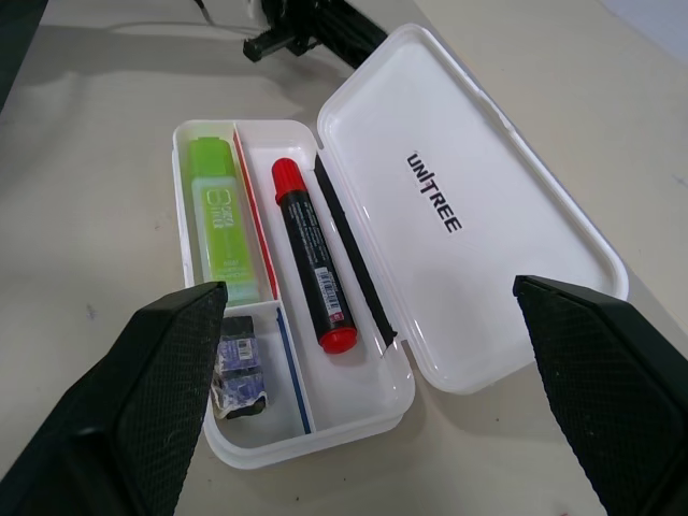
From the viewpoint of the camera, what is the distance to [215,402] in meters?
0.17

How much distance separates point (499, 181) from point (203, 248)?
0.15 metres

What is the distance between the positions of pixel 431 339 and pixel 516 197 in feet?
0.26

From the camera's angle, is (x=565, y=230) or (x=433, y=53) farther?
(x=433, y=53)

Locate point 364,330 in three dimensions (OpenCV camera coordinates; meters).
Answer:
(0.013, 0.037, 0.214)

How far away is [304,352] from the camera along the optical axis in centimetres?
20.3

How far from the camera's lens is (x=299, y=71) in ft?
1.19

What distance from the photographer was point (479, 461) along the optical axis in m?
0.18

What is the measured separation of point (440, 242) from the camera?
22.2 centimetres

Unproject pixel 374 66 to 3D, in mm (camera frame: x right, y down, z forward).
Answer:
(23, -123, 272)

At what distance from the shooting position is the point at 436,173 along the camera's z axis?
23.2cm

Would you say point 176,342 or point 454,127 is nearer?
point 176,342

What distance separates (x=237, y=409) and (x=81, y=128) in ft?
0.70

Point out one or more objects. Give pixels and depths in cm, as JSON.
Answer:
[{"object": "red marker", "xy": [313, 258], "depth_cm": 22.1}, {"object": "lime-green marker", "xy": [220, 220], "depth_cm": 22.7}]

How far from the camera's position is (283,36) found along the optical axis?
11.92 inches

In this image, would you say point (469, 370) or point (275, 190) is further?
point (275, 190)

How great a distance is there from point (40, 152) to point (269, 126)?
0.14m

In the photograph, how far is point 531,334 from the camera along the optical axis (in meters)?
0.10
